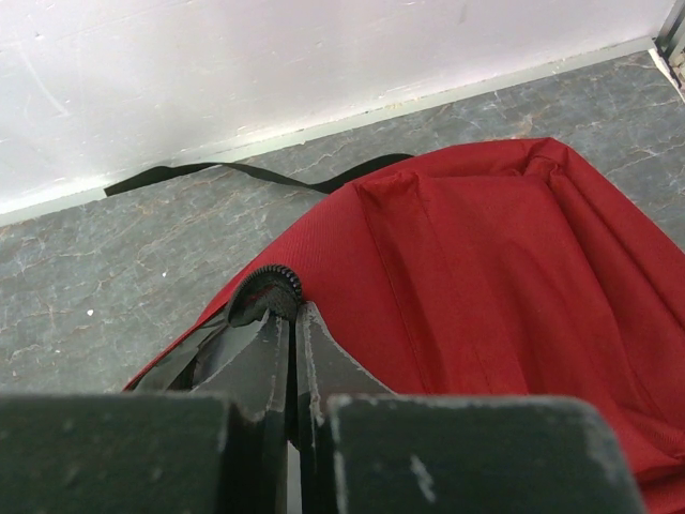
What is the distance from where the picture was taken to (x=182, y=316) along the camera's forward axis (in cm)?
47.5

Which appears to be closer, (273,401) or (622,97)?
(273,401)

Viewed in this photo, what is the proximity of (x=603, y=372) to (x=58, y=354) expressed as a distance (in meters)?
0.52

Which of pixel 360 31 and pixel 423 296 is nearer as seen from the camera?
pixel 423 296

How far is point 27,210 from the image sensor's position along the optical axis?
1.894 feet

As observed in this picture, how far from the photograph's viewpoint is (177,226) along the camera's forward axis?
519 millimetres

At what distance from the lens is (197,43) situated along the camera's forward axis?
42.2 cm

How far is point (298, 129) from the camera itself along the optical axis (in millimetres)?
536

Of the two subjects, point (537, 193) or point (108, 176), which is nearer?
point (537, 193)

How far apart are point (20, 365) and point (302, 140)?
41.2cm

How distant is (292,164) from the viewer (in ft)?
1.71

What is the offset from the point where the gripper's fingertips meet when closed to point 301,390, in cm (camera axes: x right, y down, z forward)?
(0.8, 0.6, -6.8)

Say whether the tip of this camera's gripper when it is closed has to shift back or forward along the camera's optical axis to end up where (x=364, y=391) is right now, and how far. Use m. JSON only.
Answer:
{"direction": "back", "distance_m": 0.070}

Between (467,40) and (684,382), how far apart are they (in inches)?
13.72

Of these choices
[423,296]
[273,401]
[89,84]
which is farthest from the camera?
[89,84]

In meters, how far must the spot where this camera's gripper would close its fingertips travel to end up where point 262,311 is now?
0.01

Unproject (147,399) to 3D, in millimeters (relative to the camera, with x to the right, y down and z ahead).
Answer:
(-15, 11, 33)

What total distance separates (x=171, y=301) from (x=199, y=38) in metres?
0.27

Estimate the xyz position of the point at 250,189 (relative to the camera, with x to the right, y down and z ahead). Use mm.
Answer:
(-105, -77, 518)

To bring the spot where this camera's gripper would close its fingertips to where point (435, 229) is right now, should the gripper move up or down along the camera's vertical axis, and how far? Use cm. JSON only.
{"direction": "up", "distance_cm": 3.9}

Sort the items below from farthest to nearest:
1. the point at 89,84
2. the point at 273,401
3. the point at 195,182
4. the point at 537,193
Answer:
1. the point at 195,182
2. the point at 89,84
3. the point at 537,193
4. the point at 273,401

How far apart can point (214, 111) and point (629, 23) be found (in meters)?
0.43

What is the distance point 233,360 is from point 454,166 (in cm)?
35.2

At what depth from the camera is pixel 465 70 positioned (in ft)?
1.66

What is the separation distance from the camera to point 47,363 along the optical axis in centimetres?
48.5

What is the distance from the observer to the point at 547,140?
0.41 metres

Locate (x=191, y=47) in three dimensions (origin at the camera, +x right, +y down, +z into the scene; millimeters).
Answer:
(-143, -197, 424)
